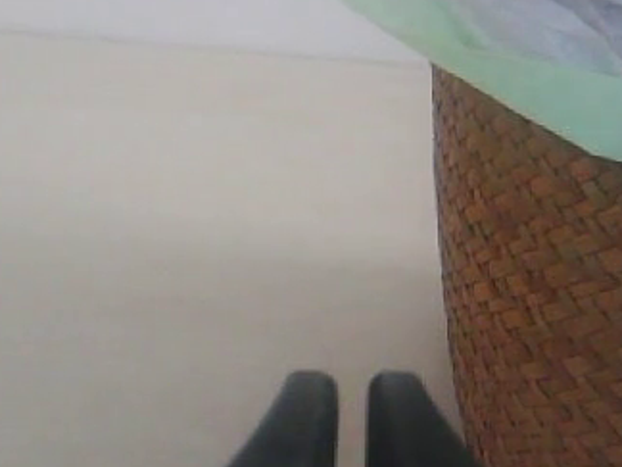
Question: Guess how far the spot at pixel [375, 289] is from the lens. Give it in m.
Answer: 0.446

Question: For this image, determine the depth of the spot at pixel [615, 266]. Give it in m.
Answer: 0.229

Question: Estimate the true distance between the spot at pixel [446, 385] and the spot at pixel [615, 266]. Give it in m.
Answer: 0.170

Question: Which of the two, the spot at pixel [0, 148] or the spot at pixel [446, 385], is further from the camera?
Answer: spot at pixel [0, 148]

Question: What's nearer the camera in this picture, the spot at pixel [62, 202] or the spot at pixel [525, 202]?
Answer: spot at pixel [525, 202]

